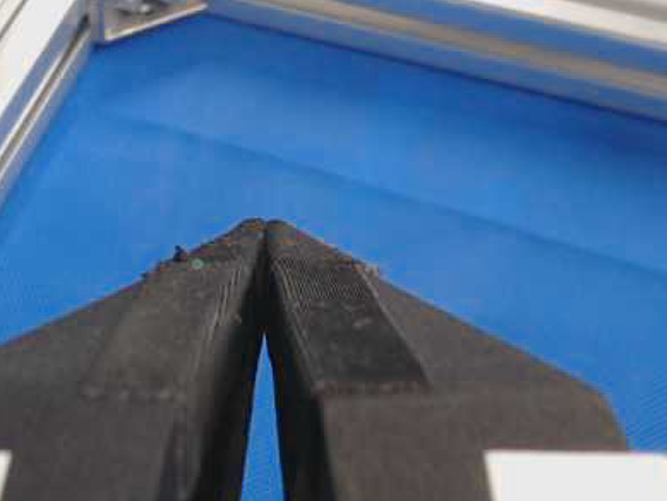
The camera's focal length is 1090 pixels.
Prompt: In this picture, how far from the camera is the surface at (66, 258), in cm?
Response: Estimated at 27.8 cm.

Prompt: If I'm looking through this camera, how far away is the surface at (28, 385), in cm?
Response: Somewhere near 8.0 cm.

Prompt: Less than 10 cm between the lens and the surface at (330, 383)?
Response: yep

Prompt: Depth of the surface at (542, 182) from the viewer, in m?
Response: Somewhere near 0.313 m.

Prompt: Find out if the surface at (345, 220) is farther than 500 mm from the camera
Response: nope

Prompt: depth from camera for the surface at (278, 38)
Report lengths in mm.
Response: The surface at (278, 38) sits about 338 mm away.

